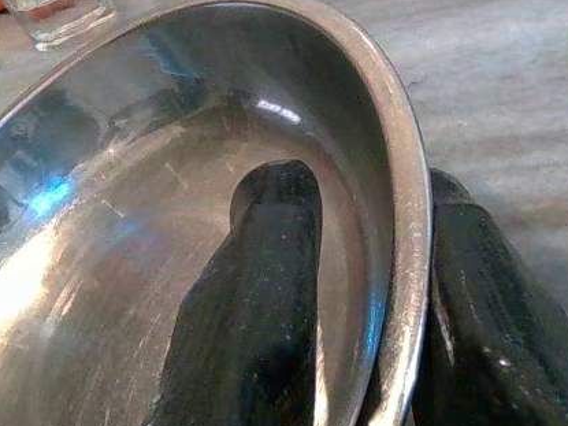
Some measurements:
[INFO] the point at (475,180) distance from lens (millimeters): 139
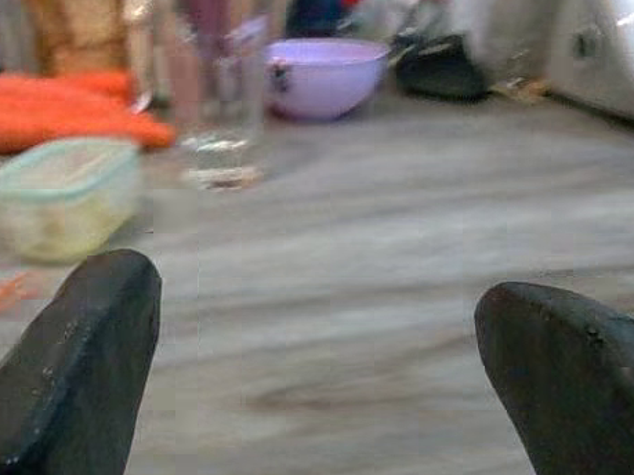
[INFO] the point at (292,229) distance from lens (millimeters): 336
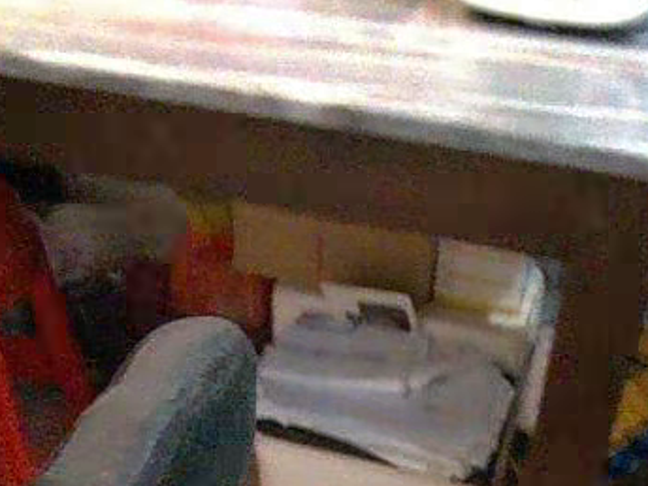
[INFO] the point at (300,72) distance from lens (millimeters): 572
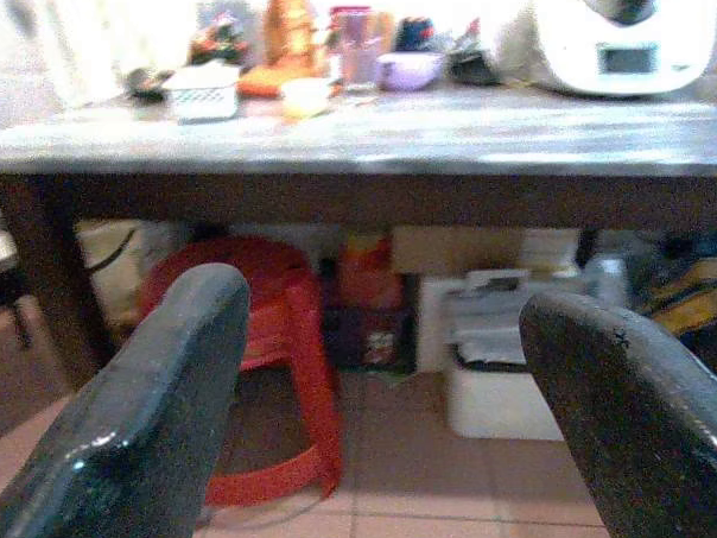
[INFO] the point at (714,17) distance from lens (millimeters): 845
